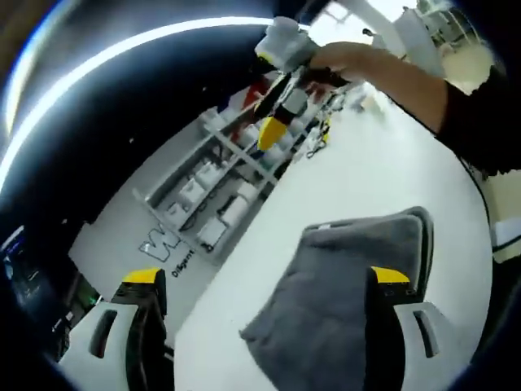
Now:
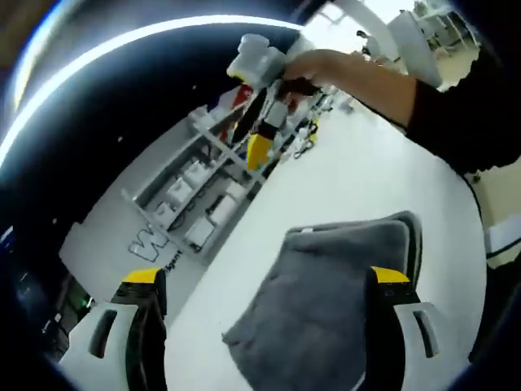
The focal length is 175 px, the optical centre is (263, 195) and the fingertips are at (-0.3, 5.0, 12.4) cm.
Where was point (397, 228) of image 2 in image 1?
[411, 223]
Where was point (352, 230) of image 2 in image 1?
[369, 225]
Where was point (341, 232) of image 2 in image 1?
[358, 227]
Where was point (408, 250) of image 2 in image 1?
[421, 245]
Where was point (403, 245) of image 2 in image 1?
[417, 240]
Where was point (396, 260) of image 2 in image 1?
[411, 252]
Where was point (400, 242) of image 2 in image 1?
[414, 236]
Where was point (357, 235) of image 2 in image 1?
[373, 229]
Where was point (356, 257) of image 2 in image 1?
[372, 252]
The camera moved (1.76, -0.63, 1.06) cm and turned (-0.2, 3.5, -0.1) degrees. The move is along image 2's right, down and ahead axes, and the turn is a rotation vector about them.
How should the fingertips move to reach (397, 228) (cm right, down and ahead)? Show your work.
Match in image 1: (411, 223)
Lens distortion: too large to triangulate
Depth: about 19.5 cm
Right of the camera: about 19.6 cm
Down from the camera: about 4.9 cm
Offset = (right, down, depth) - fingertips = (19.6, 4.9, 19.5) - (-0.3, 5.0, 12.4) = (19.9, -0.1, 7.1) cm
Between the fingers? no
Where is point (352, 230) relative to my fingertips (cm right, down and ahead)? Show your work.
Match in image 1: (369, 225)
Lens distortion: too large to triangulate
Depth: about 27.0 cm
Right of the camera: about 15.5 cm
Down from the camera: about 6.1 cm
Offset = (right, down, depth) - fingertips = (15.5, 6.1, 27.0) - (-0.3, 5.0, 12.4) = (15.8, 1.1, 14.6) cm
Between the fingers? no
